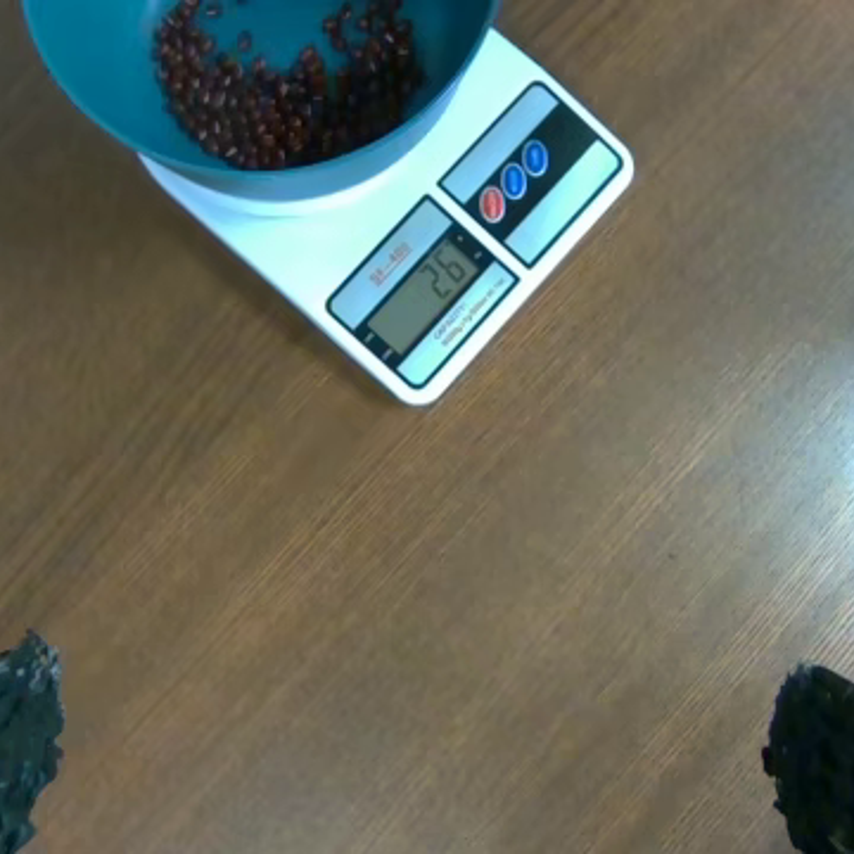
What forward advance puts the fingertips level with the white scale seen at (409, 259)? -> I'd say 26.2 cm.
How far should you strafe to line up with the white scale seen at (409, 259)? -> Approximately 0.8 cm left.
